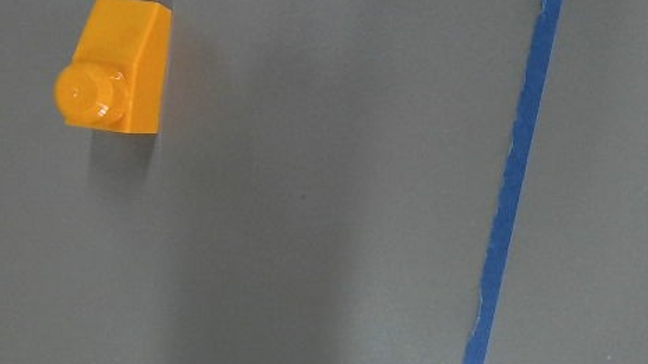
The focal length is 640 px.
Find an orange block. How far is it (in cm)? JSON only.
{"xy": [110, 85], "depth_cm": 28.0}
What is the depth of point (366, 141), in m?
0.315
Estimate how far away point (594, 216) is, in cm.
30.5
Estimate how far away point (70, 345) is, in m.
0.340
